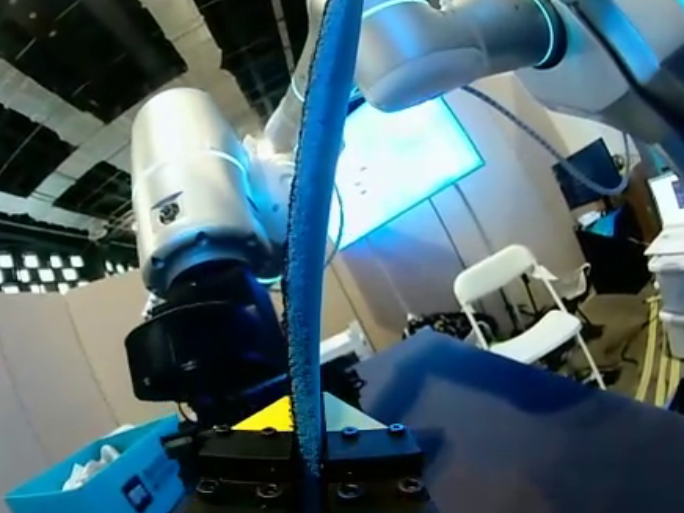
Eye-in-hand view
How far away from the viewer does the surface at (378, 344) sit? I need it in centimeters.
~217 centimeters

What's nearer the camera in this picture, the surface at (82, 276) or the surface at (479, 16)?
the surface at (479, 16)

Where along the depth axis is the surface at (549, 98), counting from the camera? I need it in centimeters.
~39 centimeters

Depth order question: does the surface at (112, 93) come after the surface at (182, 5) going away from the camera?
yep

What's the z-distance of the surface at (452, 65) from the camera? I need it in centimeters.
~28 centimeters

